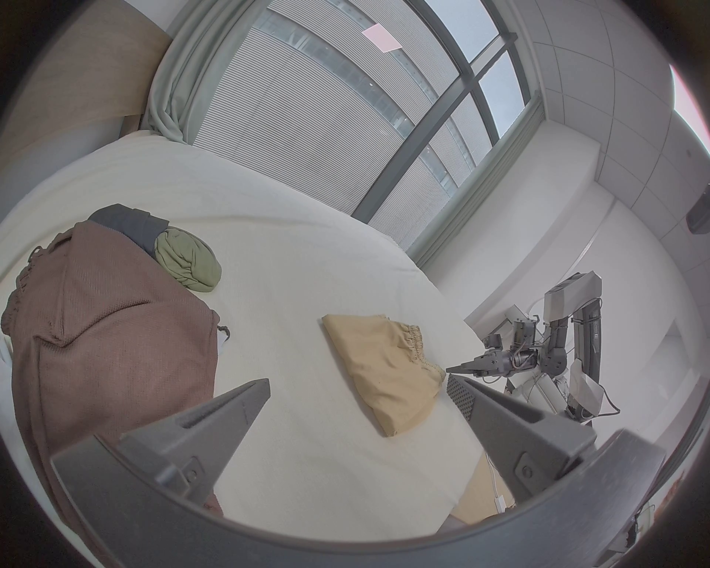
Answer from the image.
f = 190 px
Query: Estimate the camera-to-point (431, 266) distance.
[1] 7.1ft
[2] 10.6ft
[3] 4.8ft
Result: [1] 7.1ft
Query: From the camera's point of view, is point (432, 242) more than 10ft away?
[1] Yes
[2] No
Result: [2] No
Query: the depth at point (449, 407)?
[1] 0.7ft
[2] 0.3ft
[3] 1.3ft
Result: [3] 1.3ft
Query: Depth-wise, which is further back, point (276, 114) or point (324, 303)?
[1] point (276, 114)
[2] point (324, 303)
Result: [1] point (276, 114)
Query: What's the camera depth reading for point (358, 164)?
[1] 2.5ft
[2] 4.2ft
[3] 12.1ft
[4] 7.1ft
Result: [2] 4.2ft
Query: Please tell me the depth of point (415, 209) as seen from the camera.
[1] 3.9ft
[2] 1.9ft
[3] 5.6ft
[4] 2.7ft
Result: [3] 5.6ft
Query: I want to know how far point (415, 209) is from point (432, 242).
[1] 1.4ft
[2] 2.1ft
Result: [1] 1.4ft
